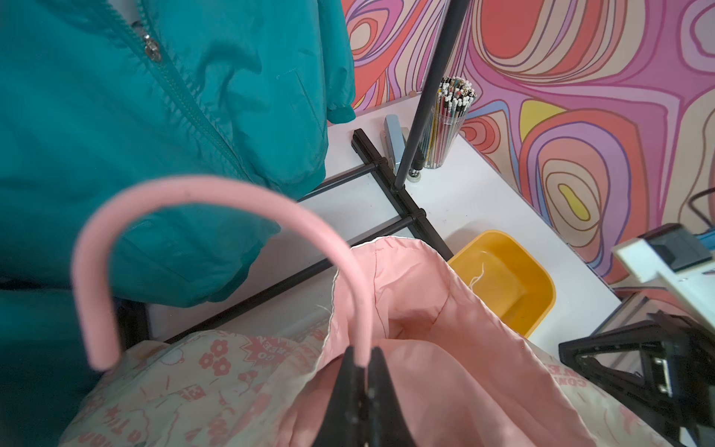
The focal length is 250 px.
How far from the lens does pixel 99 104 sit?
155 millimetres

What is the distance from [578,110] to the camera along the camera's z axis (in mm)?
507

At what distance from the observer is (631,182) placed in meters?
0.478

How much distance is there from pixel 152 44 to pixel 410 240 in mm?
220

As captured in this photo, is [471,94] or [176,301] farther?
[471,94]

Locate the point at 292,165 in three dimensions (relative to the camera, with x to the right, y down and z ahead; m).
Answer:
(-0.096, -0.074, 0.361)

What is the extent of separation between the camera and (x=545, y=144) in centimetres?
58.7

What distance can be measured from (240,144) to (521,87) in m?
0.634

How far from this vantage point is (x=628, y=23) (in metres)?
0.409

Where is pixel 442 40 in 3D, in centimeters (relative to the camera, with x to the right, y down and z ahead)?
(11.2, -22.2, 33.1)

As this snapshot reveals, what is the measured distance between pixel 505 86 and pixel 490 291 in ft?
1.545

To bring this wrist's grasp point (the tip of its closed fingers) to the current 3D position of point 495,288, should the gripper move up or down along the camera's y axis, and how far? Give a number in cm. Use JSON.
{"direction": "down", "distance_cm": 7.9}

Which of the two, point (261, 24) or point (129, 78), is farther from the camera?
point (261, 24)

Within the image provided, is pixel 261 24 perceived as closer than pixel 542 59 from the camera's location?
Yes

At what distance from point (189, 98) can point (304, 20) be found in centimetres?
14.0

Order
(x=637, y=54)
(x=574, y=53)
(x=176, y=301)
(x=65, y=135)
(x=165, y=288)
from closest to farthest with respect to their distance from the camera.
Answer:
(x=65, y=135), (x=165, y=288), (x=176, y=301), (x=637, y=54), (x=574, y=53)

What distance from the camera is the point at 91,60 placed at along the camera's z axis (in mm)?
146

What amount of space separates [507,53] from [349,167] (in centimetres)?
44.7

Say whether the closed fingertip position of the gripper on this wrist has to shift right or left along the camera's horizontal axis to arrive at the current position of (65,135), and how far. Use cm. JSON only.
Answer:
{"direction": "left", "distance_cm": 16.7}

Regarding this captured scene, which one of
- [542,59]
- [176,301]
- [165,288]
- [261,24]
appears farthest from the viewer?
[542,59]

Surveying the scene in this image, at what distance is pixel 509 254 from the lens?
0.513m

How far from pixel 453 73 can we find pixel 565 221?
1.595 ft

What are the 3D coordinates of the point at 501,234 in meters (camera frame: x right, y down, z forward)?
(0.285, 0.028, 0.500)

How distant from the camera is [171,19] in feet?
0.564

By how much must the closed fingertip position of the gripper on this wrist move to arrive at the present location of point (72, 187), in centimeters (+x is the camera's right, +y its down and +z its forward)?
(-18.2, -6.9, 6.3)

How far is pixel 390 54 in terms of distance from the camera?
68.0cm

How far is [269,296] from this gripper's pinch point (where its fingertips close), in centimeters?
38.8
